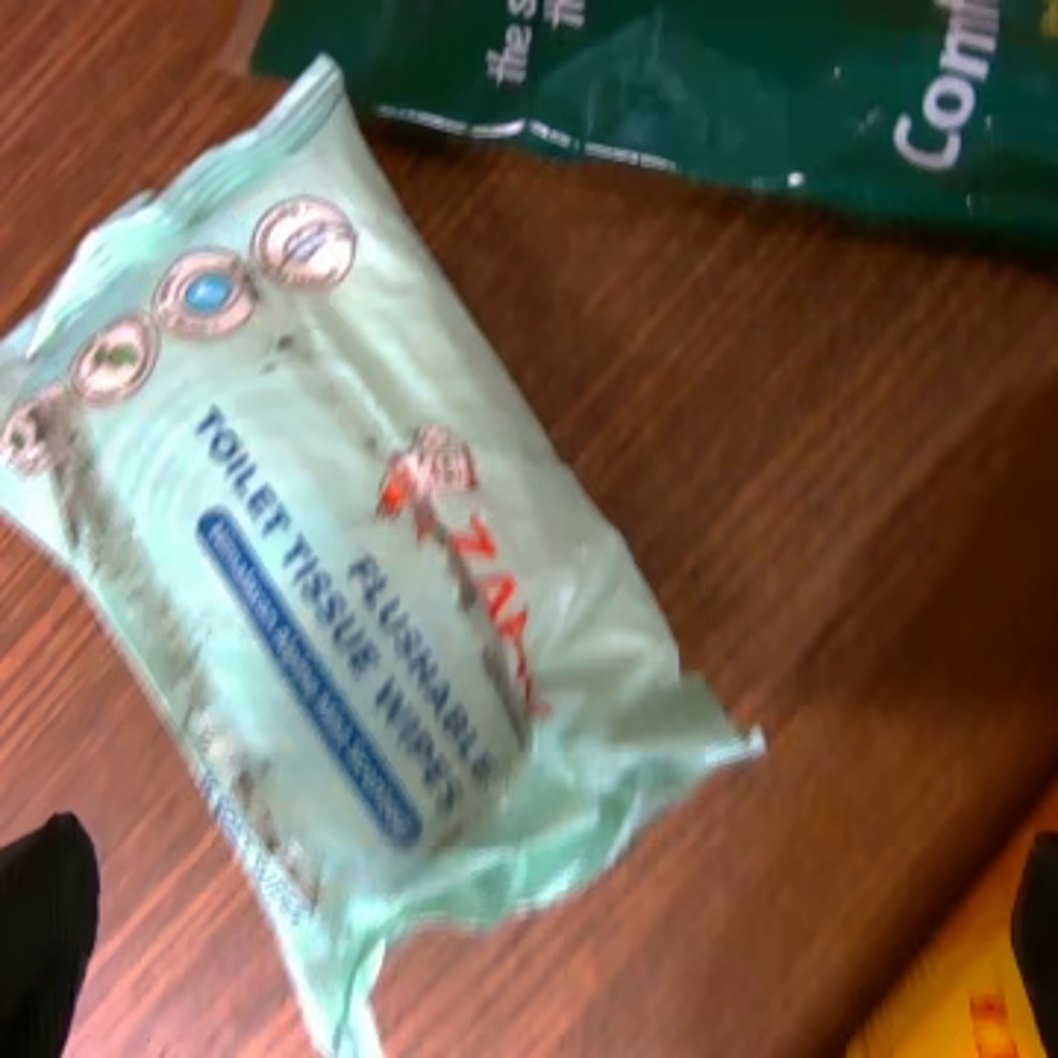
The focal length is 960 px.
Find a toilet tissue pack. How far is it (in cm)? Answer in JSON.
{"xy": [333, 592], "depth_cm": 12.1}
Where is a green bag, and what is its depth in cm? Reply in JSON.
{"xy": [918, 121], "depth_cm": 13.9}
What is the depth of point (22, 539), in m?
0.16
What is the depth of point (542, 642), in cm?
12.6
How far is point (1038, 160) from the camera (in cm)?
13.9
